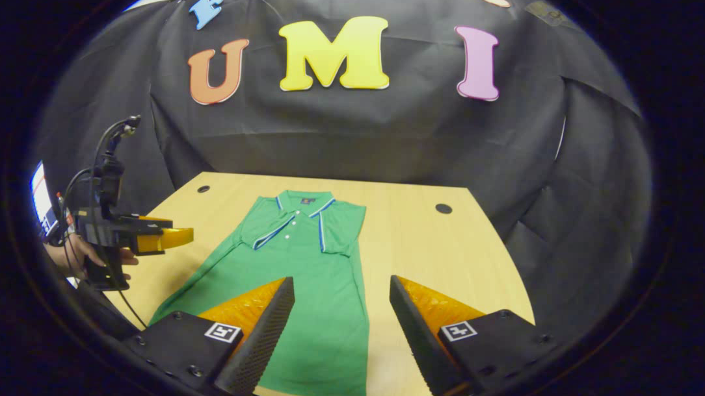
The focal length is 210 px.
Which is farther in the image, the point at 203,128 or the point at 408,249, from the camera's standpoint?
the point at 203,128

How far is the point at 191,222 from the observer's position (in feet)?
1.608

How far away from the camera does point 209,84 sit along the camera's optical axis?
1.816 ft

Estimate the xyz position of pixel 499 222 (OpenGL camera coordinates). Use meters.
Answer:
(0.655, -0.129, -0.761)

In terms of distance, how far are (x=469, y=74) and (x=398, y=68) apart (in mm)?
236

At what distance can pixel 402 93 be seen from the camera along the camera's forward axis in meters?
0.550

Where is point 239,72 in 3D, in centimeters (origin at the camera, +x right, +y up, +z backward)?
(-40.0, 50.9, -53.5)

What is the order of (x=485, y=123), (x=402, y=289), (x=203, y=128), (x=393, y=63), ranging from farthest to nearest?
(x=203, y=128)
(x=485, y=123)
(x=393, y=63)
(x=402, y=289)

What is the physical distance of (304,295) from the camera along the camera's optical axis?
0.337 m

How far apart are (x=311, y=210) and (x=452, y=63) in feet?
2.204

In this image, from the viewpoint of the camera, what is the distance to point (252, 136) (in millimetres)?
671

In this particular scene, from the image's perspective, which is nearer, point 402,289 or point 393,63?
point 402,289

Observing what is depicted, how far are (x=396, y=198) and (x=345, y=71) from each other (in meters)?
0.483

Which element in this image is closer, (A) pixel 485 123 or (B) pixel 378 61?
(B) pixel 378 61

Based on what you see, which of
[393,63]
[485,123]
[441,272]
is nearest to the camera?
[441,272]

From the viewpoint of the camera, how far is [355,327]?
0.282 meters

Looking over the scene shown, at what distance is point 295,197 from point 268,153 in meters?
0.236

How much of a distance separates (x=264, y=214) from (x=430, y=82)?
26.18 inches

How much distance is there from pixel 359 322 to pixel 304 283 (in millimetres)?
138

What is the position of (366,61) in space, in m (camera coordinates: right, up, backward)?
(0.050, 0.467, -0.505)

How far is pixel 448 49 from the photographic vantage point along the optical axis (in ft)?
1.426

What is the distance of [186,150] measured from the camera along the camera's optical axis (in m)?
0.712

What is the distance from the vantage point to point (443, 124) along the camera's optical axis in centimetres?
58.7
